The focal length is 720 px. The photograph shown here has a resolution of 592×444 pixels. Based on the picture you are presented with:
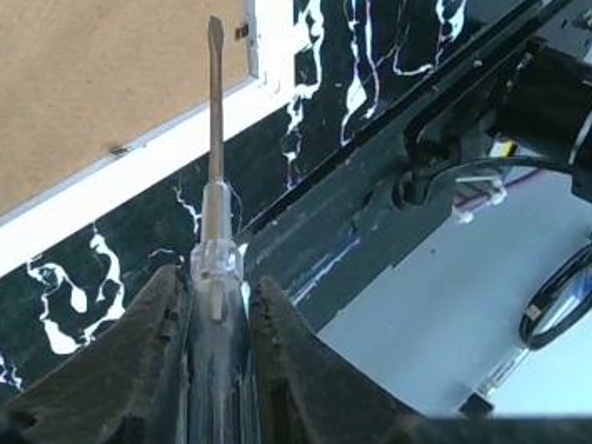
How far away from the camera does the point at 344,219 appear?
0.416 m

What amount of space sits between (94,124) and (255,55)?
0.065 m

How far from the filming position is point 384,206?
43.9 cm

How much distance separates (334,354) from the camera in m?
0.098

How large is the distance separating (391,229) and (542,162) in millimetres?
97

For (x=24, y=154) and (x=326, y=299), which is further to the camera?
(x=326, y=299)

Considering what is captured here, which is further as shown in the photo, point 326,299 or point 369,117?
point 326,299

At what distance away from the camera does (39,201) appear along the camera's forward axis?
0.707ft

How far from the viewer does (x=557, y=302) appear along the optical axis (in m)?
0.833

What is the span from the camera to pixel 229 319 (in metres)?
0.126

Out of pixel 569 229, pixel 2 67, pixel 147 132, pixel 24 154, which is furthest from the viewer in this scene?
pixel 569 229

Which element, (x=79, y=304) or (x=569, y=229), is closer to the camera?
(x=79, y=304)

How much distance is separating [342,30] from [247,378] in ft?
0.756

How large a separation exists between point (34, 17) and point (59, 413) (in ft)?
0.467

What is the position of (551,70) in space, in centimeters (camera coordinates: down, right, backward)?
(-9.0, 15.0, -43.7)

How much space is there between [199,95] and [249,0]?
3.6cm

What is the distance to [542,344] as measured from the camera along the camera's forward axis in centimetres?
90.7

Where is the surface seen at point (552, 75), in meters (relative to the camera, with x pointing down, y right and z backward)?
(-0.086, 0.150, -0.435)

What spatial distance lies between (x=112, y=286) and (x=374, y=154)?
17.3 centimetres

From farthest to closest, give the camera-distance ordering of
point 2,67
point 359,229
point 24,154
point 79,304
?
point 359,229, point 79,304, point 24,154, point 2,67

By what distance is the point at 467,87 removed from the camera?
428 mm

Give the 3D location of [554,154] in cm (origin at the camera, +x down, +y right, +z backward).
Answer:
(-4.0, 15.2, -44.0)

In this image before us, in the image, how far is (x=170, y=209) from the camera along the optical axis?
29.6cm
